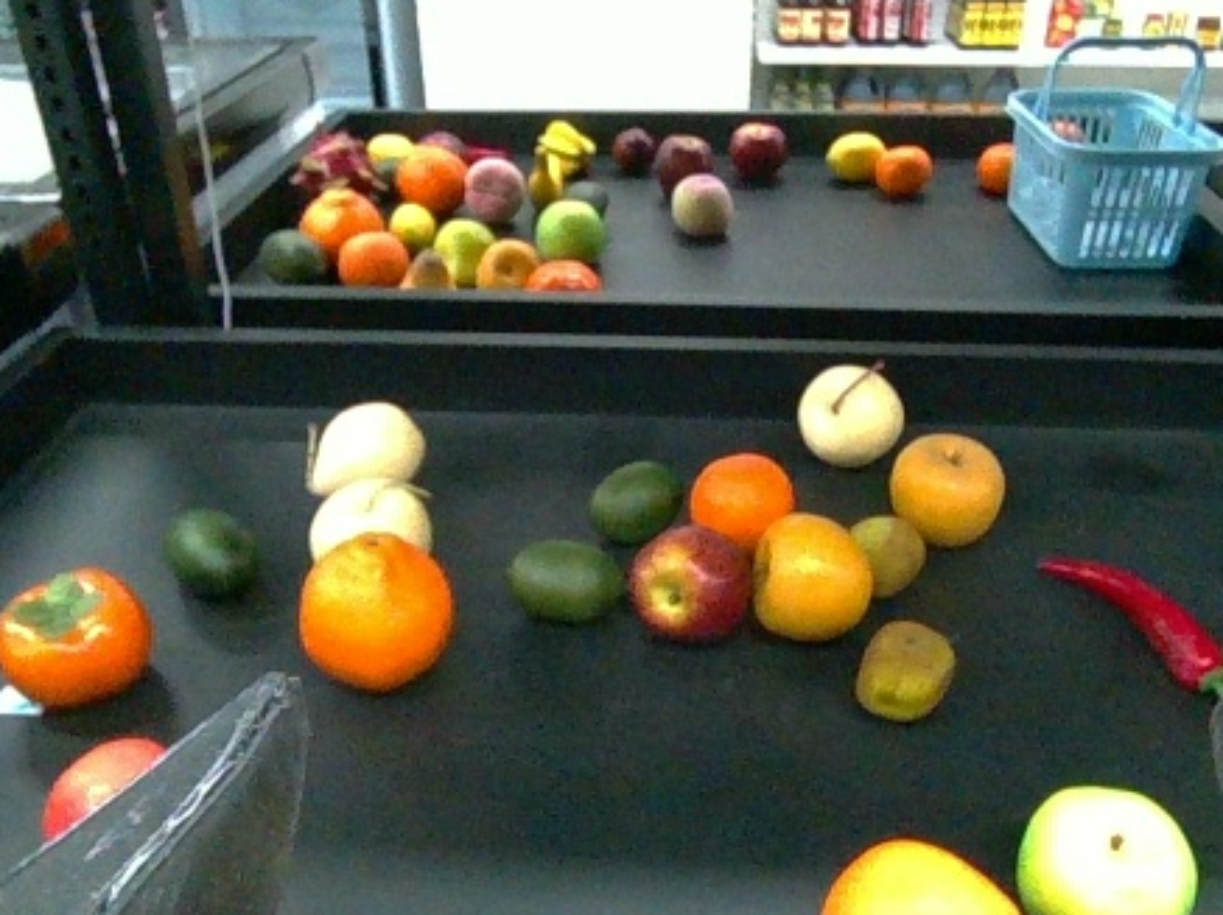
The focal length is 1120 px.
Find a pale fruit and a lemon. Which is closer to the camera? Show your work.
Pale fruit: pixel (849, 412), depth: about 93.0 cm
Lemon: pixel (857, 155), depth: about 165.2 cm
Compare the depths: 93.0 < 165.2
Answer: pale fruit
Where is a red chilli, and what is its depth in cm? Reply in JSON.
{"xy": [1199, 664], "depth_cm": 71.4}
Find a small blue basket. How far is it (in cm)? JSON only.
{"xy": [1112, 160], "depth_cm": 129.9}
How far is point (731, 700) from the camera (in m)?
0.710
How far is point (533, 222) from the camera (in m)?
1.468
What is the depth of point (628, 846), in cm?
61.4
